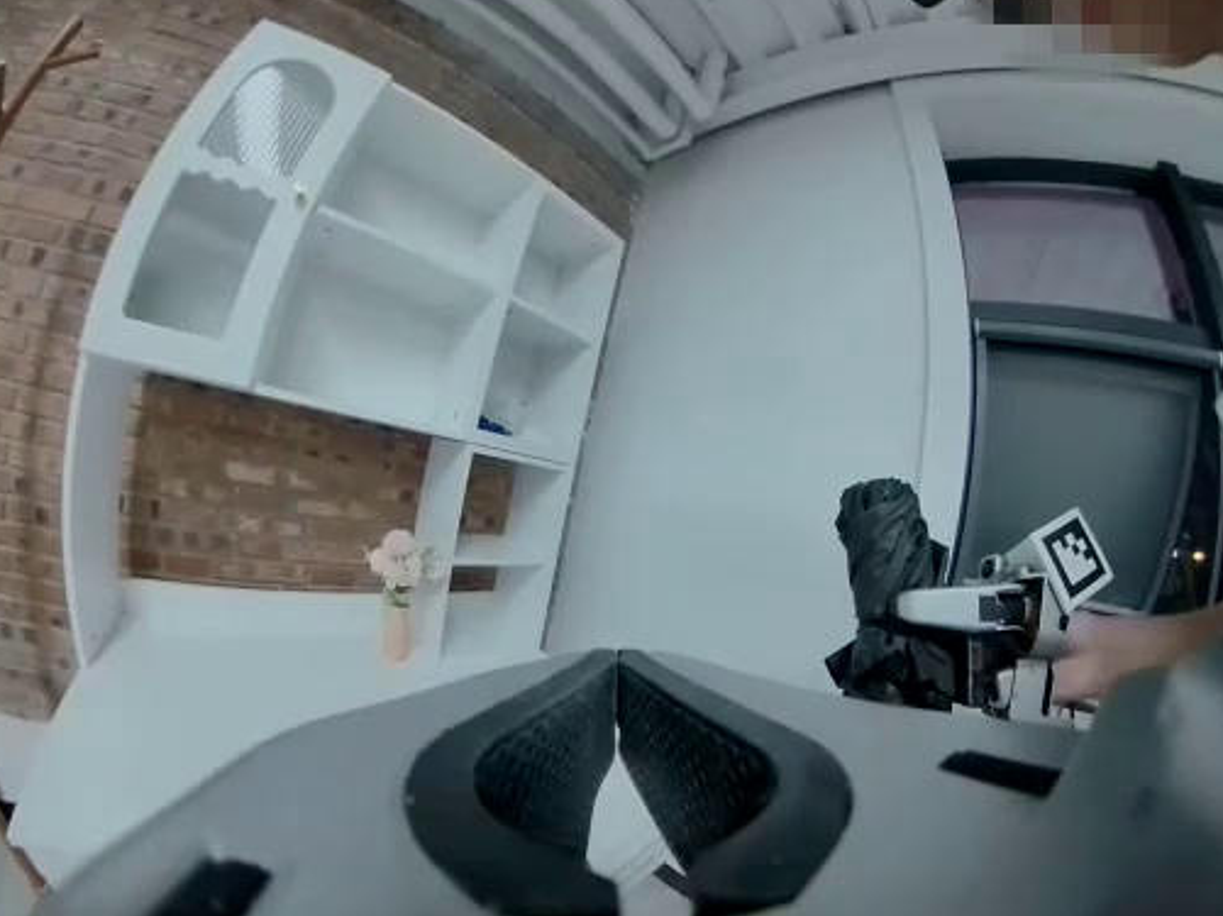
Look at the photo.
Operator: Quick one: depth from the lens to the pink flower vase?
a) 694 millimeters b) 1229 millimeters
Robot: a)
